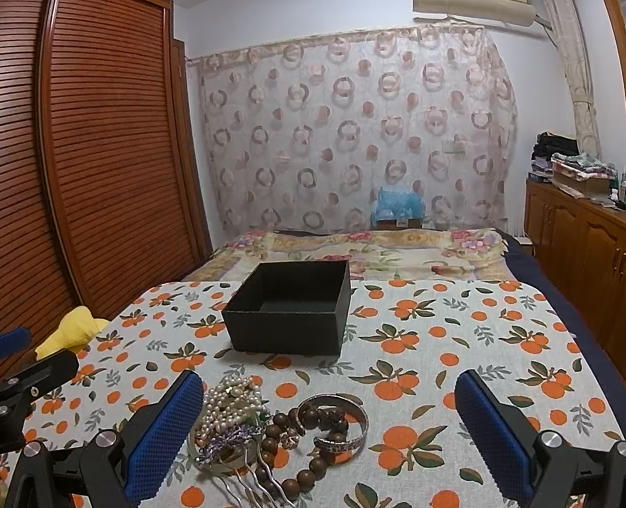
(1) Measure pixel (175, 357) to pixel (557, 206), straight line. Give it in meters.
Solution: Around 2.020 meters.
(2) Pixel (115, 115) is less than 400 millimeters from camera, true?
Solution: No.
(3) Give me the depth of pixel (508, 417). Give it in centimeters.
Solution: Around 6.5 centimeters.
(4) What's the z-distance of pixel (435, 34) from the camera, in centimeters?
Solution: Around 162.3 centimeters.
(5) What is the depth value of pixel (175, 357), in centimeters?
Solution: Around 34.6 centimeters.
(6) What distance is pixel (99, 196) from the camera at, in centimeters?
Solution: Around 87.8 centimeters.
